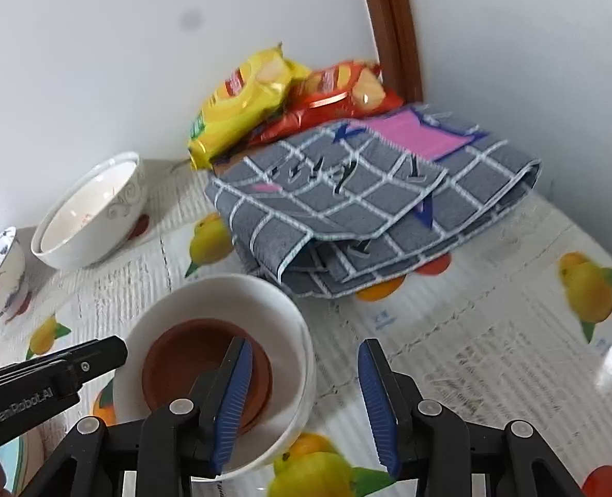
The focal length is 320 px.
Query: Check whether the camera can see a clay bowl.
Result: yes
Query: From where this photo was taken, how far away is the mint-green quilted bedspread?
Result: I don't see any mint-green quilted bedspread in this image.
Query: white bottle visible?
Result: no
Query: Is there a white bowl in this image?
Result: yes
